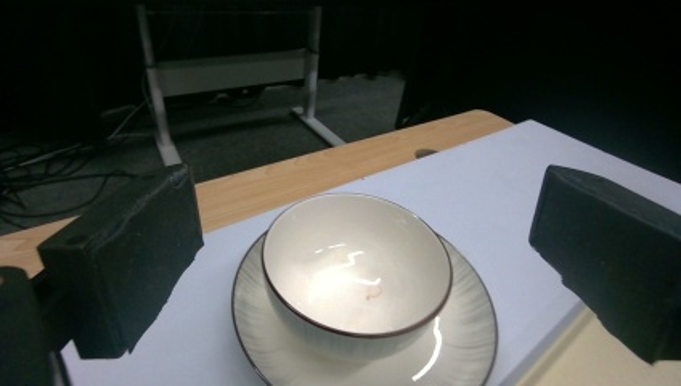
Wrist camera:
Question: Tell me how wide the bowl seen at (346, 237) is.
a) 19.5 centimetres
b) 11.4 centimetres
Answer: b

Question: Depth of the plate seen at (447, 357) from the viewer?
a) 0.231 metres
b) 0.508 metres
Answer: a

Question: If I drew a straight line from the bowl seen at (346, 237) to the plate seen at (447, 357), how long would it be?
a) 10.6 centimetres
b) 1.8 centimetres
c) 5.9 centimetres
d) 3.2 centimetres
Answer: a

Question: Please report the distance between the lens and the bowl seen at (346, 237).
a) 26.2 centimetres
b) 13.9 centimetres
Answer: a

